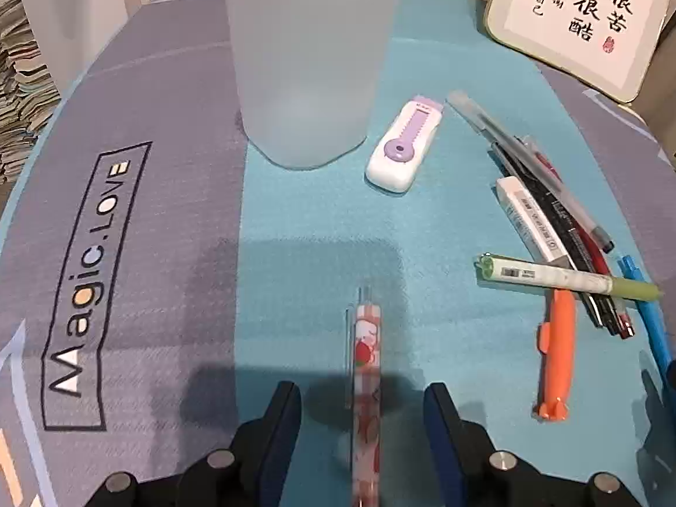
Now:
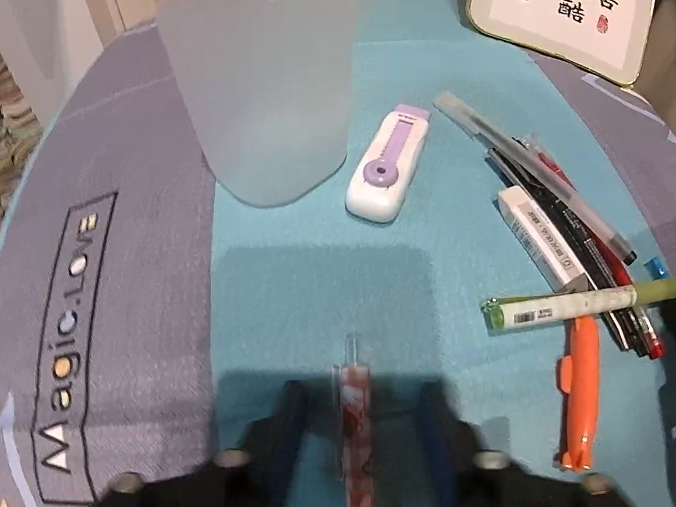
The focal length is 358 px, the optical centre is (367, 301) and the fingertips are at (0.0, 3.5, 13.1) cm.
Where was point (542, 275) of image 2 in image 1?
[530, 253]
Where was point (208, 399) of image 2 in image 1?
[229, 327]
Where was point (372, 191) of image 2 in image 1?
[390, 164]
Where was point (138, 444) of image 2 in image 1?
[155, 367]
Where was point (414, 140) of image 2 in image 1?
[429, 128]
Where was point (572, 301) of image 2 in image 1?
[553, 272]
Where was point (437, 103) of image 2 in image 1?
[450, 99]
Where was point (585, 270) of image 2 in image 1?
[567, 253]
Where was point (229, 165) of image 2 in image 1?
[265, 130]
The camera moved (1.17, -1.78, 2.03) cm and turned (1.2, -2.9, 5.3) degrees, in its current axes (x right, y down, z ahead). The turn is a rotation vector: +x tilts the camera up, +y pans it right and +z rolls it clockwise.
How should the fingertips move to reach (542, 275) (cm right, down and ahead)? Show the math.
Same point in image 1: (530, 253)
Lens distortion: too large to triangulate
Depth: about 15.2 cm
Right of the camera: about 8.2 cm
Down from the camera: about -1.2 cm
Offset = (right, down, depth) - fingertips = (8.2, -1.2, 15.2) - (0.0, 3.5, 13.1) = (8.2, -4.7, 2.1) cm
Between the fingers? no
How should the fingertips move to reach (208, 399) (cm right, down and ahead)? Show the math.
Same point in image 1: (229, 327)
Lens distortion: too large to triangulate
Depth: about 12.1 cm
Right of the camera: about -5.9 cm
Down from the camera: about 3.6 cm
Offset = (right, down, depth) - fingertips = (-5.9, 3.6, 12.1) - (0.0, 3.5, 13.1) = (-5.9, 0.1, -1.0) cm
Between the fingers? no
